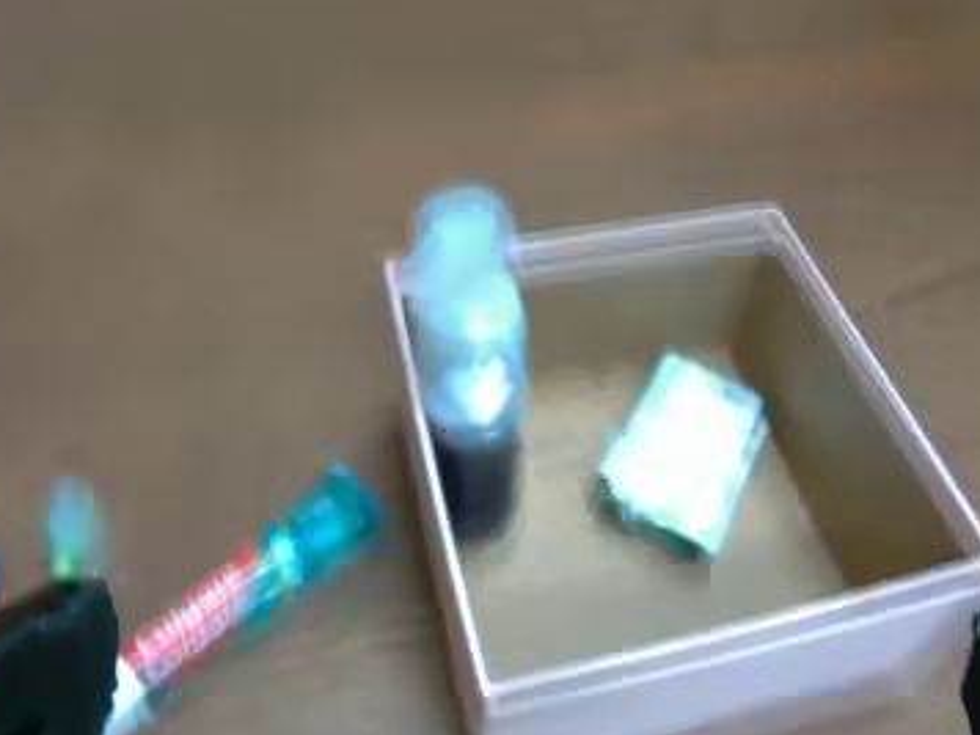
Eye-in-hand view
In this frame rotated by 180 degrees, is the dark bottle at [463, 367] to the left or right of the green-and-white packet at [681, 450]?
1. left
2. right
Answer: 2. right
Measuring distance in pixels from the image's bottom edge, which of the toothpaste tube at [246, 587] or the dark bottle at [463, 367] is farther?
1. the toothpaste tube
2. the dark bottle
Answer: 2. the dark bottle
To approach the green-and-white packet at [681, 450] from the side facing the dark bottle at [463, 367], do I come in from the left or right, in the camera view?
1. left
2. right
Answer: 1. left
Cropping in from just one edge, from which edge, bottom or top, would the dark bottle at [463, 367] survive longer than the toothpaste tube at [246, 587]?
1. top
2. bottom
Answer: 2. bottom
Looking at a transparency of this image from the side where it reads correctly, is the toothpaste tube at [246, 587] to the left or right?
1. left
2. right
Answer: 1. left
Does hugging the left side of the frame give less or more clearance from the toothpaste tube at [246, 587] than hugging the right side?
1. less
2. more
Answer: 1. less
